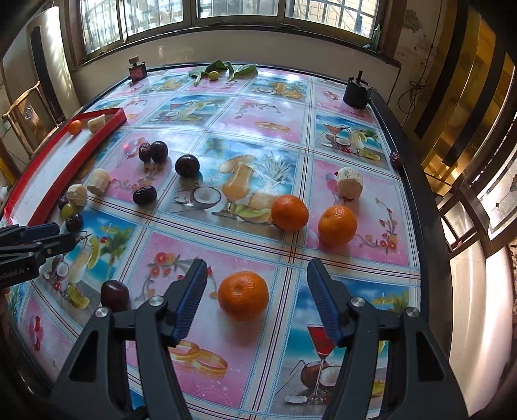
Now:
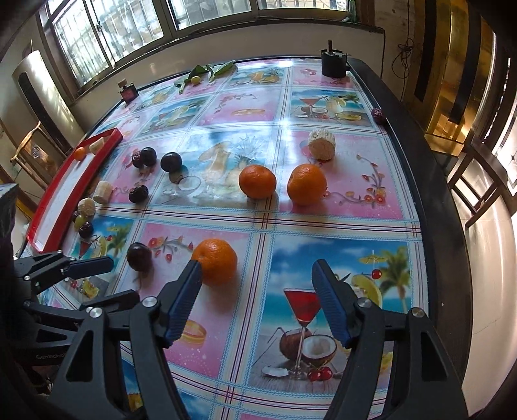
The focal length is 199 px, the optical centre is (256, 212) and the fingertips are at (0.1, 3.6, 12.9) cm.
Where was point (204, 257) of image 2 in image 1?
[238, 292]
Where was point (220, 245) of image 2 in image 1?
[254, 280]
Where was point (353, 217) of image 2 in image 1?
[369, 261]
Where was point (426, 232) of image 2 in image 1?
[425, 279]
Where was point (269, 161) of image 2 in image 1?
[296, 189]
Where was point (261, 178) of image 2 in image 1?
[298, 212]
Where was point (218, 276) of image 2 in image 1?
[247, 311]
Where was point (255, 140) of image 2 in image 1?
[281, 161]
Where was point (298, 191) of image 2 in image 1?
[332, 232]
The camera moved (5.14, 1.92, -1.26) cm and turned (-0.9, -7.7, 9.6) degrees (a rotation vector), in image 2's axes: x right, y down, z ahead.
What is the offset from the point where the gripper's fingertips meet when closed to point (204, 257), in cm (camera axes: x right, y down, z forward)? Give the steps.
In image 1: (238, 292)
Lens distortion: small
With the camera's turn undone = (238, 292) rotated by (0.9, 7.7, -9.6) degrees = (278, 288)
Shift in x = 278 - 204 = 74 px
Pixels from centre = 278 - 256 = 22 px
Depth = (focal length * move right - pixels from centre * move ahead) / shift = (199 * 5.14 - 22 * (-1.26)) / 74 = (1022.86 - (-27.72)) / 74 = 1050.58 / 74 = 14.2 cm
Right of the camera = (x - centre x) * depth / focal length = (204 - 256) * 14.2 / 199 = -3.7 cm
Down from the camera = (y - centre y) * depth / focal length = (257 - 212) * 14.2 / 199 = 3.2 cm
From the fingertips = (right, down, depth) - fingertips = (-3.7, 3.2, 14.2) - (0.1, 3.6, 12.9) = (-3.8, -0.4, 1.3) cm
Between the fingers? maybe
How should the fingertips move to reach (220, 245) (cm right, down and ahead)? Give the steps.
In image 1: (254, 280)
Lens distortion: small
With the camera's turn undone = (254, 280) rotated by (0.9, 7.7, -9.6) degrees = (292, 274)
Shift in x = 292 - 220 = 72 px
Pixels from centre = 292 - 256 = 36 px
Depth = (focal length * move right - pixels from centre * move ahead) / shift = (199 * 5.14 - 36 * (-1.26)) / 72 = (1022.86 - (-45.36)) / 72 = 1068.22 / 72 = 14.8 cm
Right of the camera = (x - centre x) * depth / focal length = (220 - 256) * 14.8 / 199 = -2.7 cm
Down from the camera = (y - centre y) * depth / focal length = (245 - 212) * 14.8 / 199 = 2.5 cm
From the fingertips = (right, down, depth) - fingertips = (-2.7, 2.5, 14.8) - (0.1, 3.6, 12.9) = (-2.8, -1.1, 1.9) cm
Between the fingers? no
